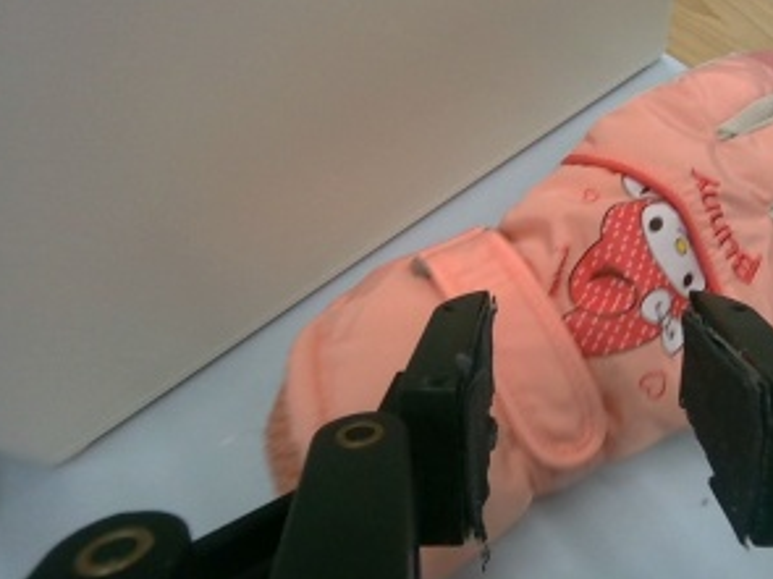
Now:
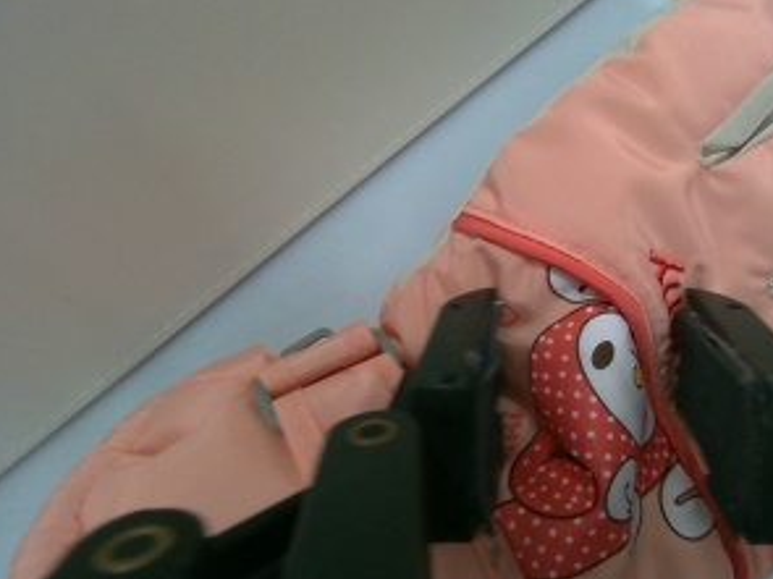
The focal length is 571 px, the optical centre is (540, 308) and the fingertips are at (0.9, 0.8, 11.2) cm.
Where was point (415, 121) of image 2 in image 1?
[524, 138]
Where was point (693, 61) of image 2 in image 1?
[711, 89]
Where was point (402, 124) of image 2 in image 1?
[516, 138]
